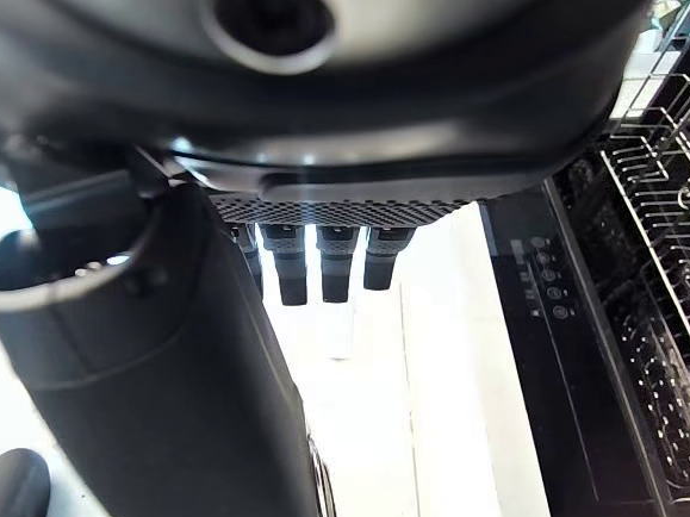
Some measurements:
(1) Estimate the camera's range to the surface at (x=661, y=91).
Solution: 51.3 centimeters
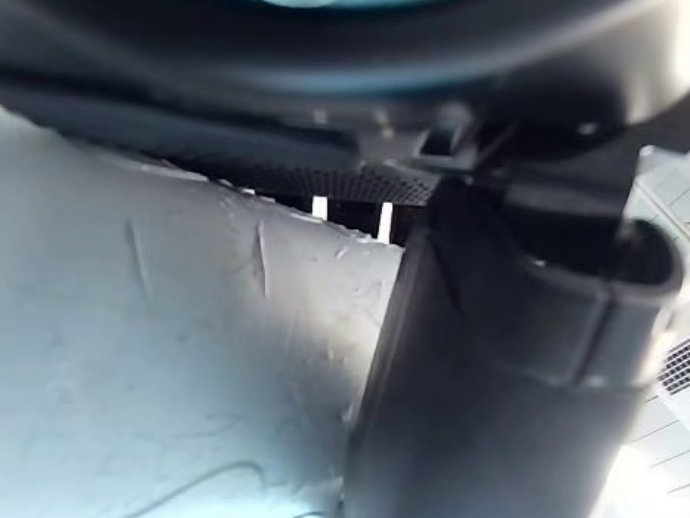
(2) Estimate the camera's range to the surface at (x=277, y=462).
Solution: 7.6 centimeters
